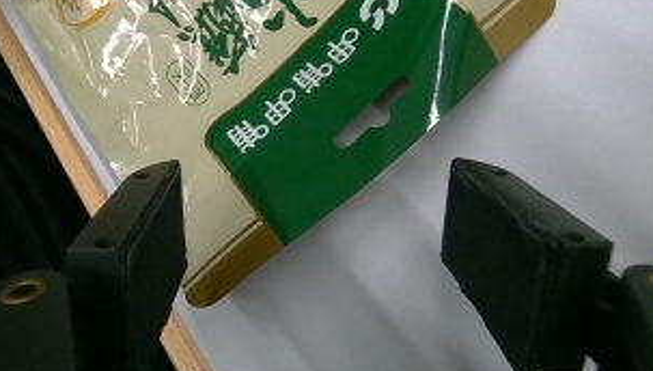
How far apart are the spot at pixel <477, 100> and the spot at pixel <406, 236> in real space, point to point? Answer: About 1.6 inches.
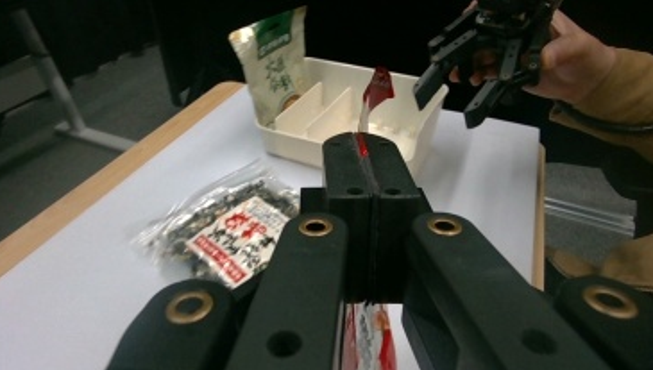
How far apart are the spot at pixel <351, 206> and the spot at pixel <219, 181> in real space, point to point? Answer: About 17.2 inches.
